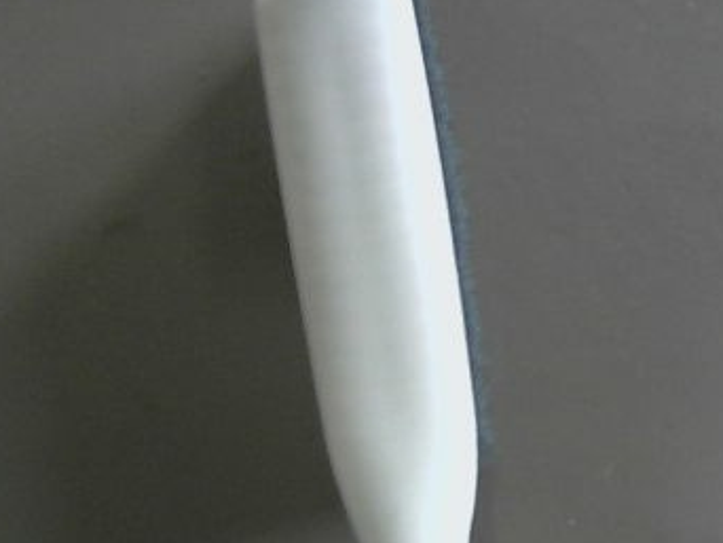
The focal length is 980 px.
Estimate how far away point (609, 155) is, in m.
0.29
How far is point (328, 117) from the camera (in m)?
0.24
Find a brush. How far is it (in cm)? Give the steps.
Pixel: (339, 32)
Edges: (314, 374), (468, 350)
Apparent span = √((468 − 314)² + (374 − 350)²) = 156 px
True span ≈ 4.0 cm
Distance = focal length × true span ÷ apparent span = 980 × 4.0 ÷ 156 = 25.1 cm
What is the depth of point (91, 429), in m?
0.31
